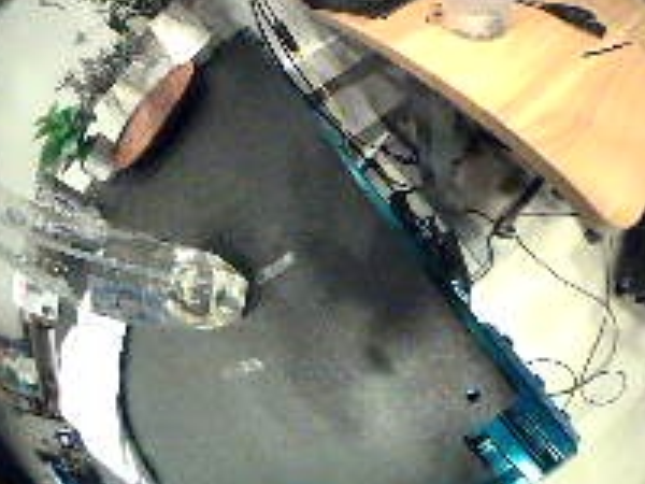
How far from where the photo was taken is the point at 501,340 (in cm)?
14.0

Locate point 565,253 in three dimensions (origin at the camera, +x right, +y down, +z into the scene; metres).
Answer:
(0.920, 0.096, 0.648)

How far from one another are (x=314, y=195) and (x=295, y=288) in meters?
0.082

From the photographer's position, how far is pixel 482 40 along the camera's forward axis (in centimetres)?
18.3

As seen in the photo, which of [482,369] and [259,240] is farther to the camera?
[259,240]

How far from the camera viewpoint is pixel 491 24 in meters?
0.157

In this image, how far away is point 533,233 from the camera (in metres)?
0.723

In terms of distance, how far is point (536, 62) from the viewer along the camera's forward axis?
0.493 feet

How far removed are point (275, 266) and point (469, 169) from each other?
996 mm

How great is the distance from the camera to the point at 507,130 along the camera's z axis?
0.161 metres

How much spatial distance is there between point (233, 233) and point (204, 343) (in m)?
0.114

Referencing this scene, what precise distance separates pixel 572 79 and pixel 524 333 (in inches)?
35.02

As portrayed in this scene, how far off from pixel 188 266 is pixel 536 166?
292 mm

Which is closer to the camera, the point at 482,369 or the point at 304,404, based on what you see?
the point at 482,369

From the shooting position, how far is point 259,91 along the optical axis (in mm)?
304

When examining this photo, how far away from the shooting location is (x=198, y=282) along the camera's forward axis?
16.5 cm

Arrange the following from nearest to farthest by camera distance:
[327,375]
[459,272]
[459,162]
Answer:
[327,375] < [459,272] < [459,162]

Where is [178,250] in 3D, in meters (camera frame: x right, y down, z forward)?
(-0.097, 0.009, 0.157)

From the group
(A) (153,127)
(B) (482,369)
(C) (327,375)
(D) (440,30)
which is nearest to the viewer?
(B) (482,369)

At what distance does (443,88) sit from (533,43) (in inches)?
5.88

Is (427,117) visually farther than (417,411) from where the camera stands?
Yes

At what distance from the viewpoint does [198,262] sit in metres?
0.170

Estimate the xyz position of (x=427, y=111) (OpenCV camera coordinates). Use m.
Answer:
(0.209, -0.264, 0.414)
